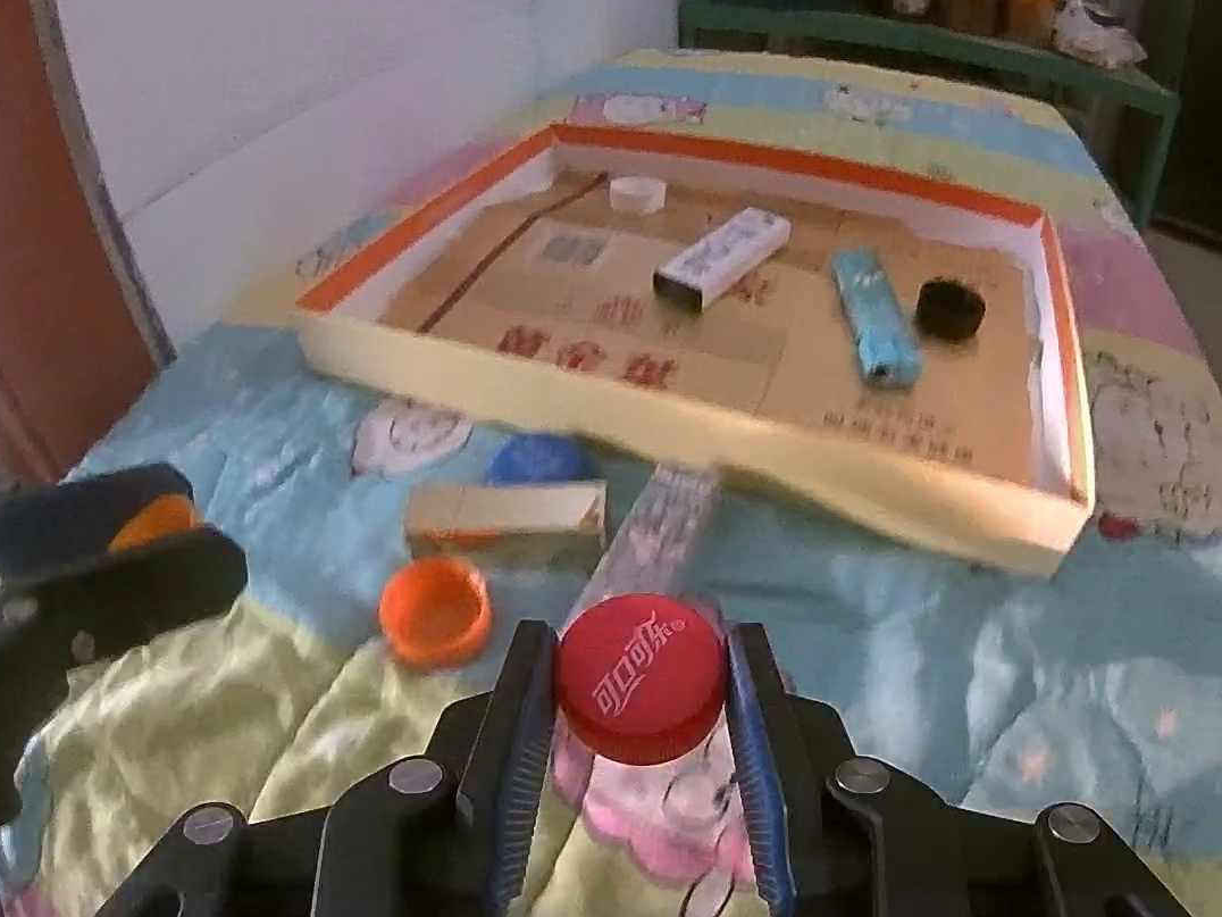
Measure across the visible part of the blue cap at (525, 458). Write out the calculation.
True size ≈ 3.0 cm
Edge pixels: (492, 460), (586, 457)
Apparent size = √((586 − 492)² + (460 − 457)²) = 94 px
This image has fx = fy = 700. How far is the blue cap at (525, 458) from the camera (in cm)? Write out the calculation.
Depth = focal length × true size / apparent size = 700 × 3.0 / 94 = 22.3 cm
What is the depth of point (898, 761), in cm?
15.7
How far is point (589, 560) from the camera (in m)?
0.202
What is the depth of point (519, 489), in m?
0.206
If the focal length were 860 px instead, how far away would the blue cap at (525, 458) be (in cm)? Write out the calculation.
Depth = focal length × true size / apparent size = 860 × 3.0 / 94 = 27.4 cm
